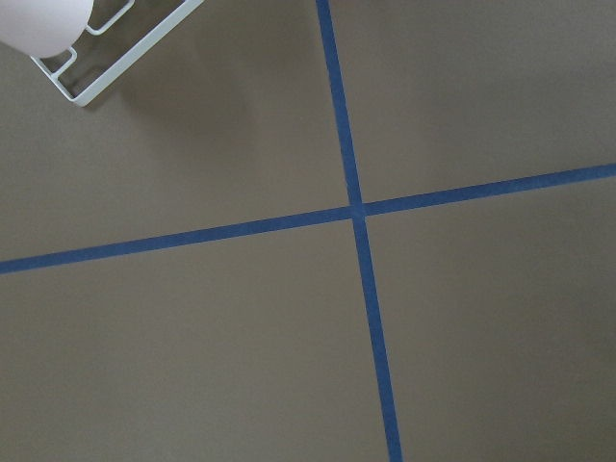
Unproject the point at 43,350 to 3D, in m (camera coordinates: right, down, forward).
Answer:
(-0.211, 0.094, 0.356)

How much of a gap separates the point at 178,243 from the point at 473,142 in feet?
0.791

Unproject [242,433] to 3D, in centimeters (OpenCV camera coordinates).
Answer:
(-5.1, 15.4, 34.5)

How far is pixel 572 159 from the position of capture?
0.338m

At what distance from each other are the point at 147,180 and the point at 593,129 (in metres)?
0.346

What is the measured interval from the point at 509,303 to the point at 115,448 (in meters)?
0.325

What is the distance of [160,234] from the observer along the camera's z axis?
1.160 feet

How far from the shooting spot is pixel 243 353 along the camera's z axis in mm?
347

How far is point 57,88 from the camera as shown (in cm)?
36.3

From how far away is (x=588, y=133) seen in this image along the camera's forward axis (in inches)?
13.30

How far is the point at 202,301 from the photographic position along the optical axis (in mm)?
350

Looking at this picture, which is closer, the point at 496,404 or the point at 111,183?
the point at 496,404

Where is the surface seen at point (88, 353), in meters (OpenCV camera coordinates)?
(-0.174, 0.095, 0.354)

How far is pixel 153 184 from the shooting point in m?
0.355

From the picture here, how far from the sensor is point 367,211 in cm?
34.5

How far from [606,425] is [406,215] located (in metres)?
0.215

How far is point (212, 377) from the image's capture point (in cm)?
34.8

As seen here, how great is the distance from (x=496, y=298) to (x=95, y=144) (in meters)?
0.335

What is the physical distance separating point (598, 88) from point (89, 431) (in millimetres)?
475
